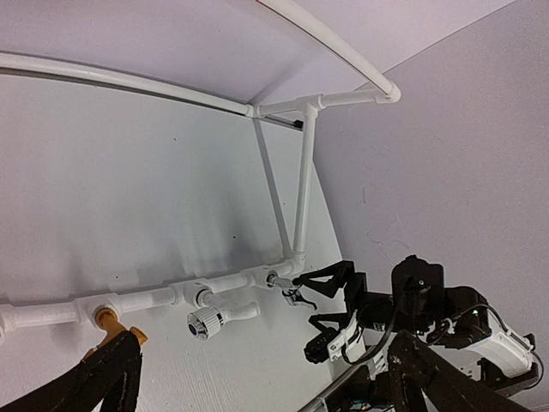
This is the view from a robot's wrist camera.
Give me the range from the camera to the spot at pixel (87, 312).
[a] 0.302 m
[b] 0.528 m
[a] 0.302 m
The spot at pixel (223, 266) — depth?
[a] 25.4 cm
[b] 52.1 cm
[b] 52.1 cm
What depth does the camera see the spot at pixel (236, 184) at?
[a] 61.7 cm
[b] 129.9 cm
[a] 61.7 cm
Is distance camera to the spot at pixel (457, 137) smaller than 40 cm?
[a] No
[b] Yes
[a] No
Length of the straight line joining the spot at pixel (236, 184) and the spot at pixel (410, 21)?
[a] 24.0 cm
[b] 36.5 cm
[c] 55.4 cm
[c] 55.4 cm
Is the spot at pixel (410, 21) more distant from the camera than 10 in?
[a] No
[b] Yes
[b] Yes
